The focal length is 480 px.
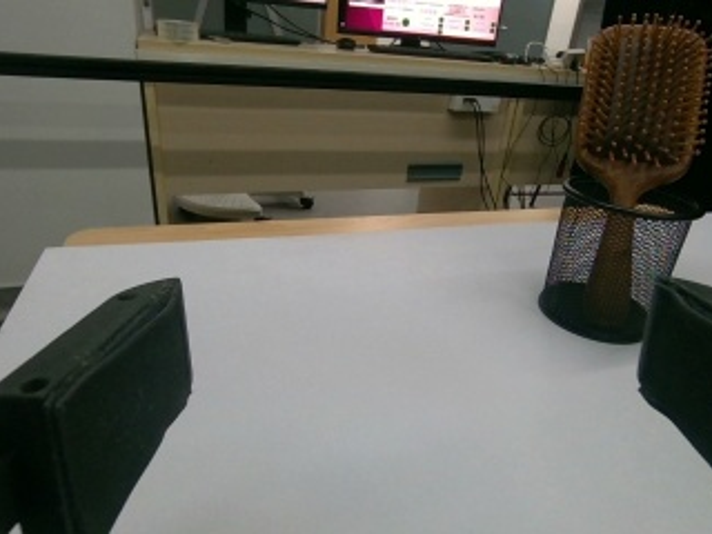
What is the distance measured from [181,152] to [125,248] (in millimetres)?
1062

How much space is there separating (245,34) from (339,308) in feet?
4.747

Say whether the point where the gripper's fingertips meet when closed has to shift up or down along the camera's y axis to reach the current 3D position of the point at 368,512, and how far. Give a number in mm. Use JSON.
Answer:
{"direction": "down", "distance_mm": 97}

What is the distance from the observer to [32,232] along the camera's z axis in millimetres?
1281

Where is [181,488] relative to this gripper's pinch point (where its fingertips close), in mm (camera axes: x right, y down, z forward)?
(-86, 88, 92)

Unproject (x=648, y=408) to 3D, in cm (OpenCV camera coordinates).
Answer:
(16.9, 8.2, 27.6)

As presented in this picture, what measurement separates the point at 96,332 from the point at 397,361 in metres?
0.241

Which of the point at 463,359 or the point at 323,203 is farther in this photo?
the point at 323,203

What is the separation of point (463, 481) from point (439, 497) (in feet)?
0.051

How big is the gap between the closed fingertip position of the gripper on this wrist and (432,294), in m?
0.274

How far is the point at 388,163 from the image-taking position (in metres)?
1.600

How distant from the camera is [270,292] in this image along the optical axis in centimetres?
36.3

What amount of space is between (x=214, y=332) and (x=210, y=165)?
121.1cm

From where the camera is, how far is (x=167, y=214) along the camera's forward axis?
1.421m

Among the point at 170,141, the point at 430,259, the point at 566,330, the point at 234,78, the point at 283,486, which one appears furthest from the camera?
the point at 170,141

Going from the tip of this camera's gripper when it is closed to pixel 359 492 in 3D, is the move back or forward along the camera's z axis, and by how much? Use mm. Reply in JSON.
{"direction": "forward", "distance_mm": 98}

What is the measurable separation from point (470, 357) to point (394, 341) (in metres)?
0.049

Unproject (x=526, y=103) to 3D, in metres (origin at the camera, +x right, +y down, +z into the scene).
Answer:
(0.586, -0.563, 1.648)

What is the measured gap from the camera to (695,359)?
0.258ft

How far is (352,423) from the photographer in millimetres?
248

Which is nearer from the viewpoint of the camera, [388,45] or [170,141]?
[170,141]

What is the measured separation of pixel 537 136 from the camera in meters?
1.719

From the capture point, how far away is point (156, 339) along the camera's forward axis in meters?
0.080

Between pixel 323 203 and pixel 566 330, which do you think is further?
pixel 323 203

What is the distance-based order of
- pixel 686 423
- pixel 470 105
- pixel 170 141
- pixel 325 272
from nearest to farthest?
pixel 686 423 < pixel 325 272 < pixel 170 141 < pixel 470 105

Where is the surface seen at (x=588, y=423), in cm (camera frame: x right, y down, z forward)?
(12.7, 8.5, 26.0)

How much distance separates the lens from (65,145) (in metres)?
1.229
